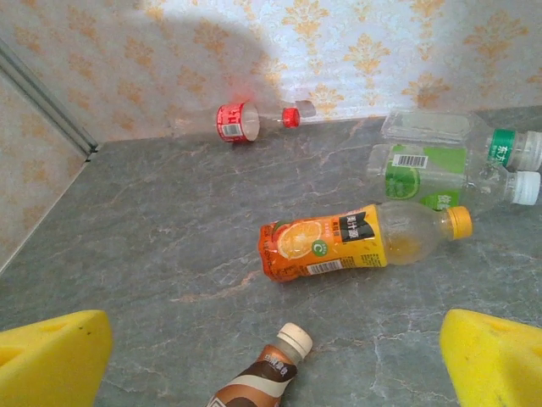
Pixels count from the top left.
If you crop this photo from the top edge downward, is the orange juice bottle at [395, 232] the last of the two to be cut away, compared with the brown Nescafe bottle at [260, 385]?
no
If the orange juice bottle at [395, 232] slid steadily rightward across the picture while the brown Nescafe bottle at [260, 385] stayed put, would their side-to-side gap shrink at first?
no
